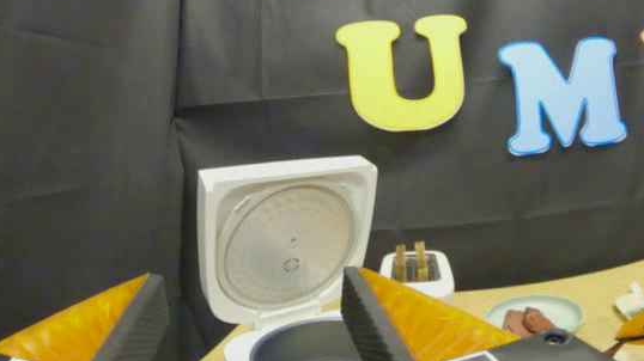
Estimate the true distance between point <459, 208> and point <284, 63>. 0.670 m
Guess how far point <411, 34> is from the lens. 0.956 m
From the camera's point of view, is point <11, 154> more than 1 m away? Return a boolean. false
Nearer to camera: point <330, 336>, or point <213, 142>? point <330, 336>
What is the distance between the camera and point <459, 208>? 0.967 m
